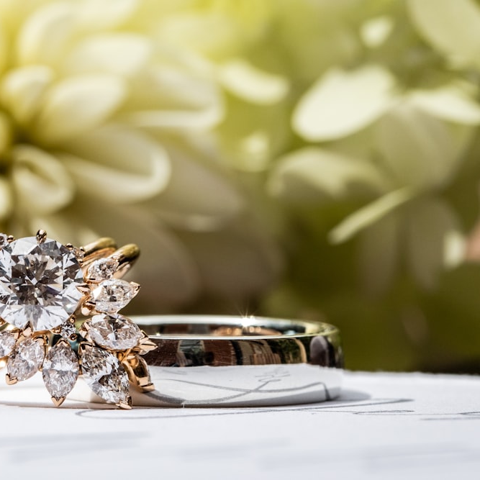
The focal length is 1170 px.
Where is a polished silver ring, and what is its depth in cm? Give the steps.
Position in the image: (240, 361)
Endpoints: (145, 358), (342, 363)
Apparent size = sqrt((342 - 145)^2 + (363 - 358)^2) = 197 px
Real size ≈ 1.7 cm
Distance = focal length * real size / apparent size = 1170 * 1.7 / 197 = 10.1 cm
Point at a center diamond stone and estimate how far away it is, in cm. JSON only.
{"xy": [35, 283], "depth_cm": 10.3}
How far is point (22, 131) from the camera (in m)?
0.130
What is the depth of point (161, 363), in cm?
10.3
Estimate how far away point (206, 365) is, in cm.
10.2
